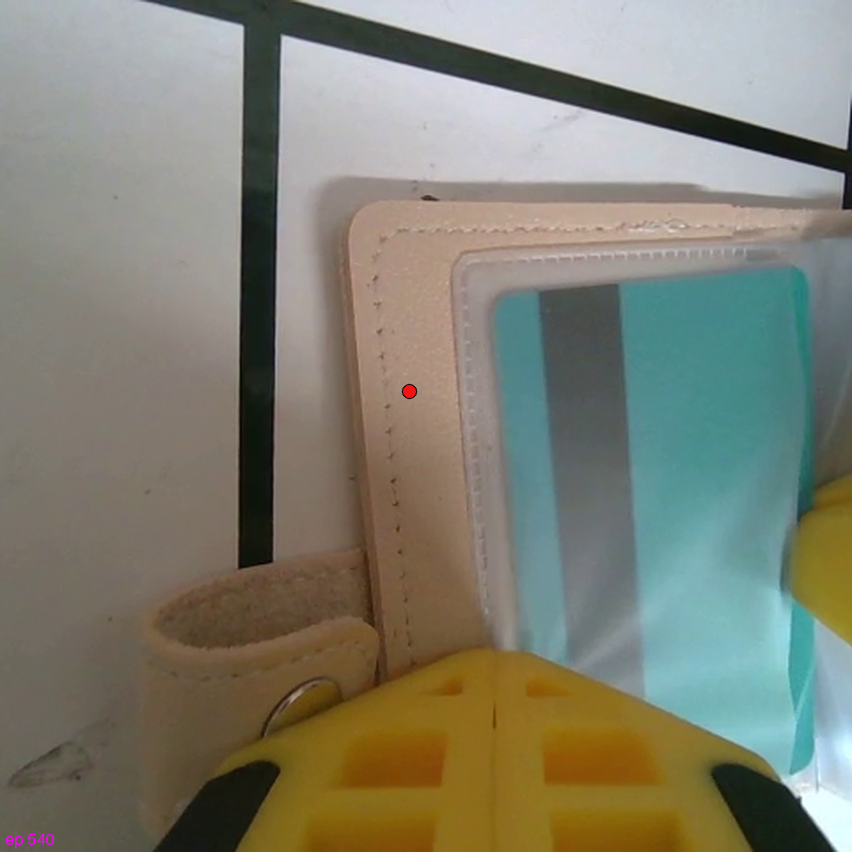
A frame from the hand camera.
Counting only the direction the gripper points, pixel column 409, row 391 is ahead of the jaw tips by 0.7 cm.
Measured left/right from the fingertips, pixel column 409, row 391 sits 1.0 cm to the left.
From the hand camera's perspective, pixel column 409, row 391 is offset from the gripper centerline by 4.0 cm up.
